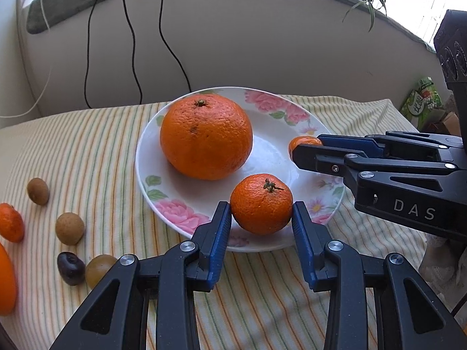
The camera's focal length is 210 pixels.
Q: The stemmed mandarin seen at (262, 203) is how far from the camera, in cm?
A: 10.4 centimetres
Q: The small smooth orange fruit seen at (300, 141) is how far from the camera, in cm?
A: 15.2 centimetres
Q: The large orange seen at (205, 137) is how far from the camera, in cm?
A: 13.1 centimetres
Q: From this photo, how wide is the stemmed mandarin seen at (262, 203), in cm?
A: 3.5 centimetres
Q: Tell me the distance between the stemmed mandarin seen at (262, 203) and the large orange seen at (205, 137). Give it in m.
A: 0.058 metres
